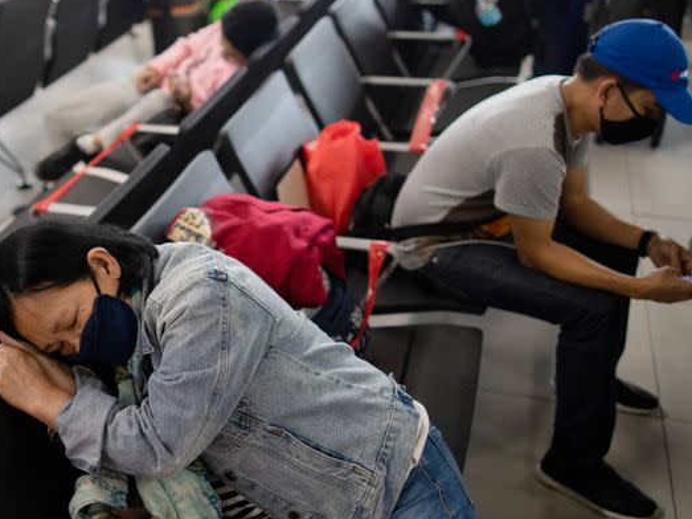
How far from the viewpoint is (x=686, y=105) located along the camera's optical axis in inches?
75.7

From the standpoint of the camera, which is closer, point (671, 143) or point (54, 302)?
point (54, 302)

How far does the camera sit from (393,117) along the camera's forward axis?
139 inches

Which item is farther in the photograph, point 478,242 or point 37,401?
point 478,242

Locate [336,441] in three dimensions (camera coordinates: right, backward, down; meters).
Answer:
(-0.02, -1.31, 0.28)

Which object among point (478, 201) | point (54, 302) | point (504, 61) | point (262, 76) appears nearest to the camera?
point (54, 302)

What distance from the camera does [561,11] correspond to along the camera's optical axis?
173 inches

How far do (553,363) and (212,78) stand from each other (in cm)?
157

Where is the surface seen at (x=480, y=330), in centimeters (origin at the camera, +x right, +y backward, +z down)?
(34, -213, 18)

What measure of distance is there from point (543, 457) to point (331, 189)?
3.04 ft

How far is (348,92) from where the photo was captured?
3.10 meters

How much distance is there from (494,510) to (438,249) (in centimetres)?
68

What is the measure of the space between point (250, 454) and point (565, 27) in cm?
365

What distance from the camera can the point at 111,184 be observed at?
247cm

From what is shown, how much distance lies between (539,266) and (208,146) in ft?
3.06

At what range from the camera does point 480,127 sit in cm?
205

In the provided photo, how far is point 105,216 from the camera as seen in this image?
5.40 feet

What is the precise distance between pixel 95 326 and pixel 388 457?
1.65ft

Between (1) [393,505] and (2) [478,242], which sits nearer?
(1) [393,505]

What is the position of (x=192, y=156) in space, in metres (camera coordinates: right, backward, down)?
(-0.40, -2.17, -0.27)

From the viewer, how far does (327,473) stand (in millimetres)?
1305

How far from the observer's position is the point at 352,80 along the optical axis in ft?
10.4

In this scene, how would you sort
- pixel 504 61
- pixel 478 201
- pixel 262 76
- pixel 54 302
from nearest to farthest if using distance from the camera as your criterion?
pixel 54 302
pixel 478 201
pixel 262 76
pixel 504 61
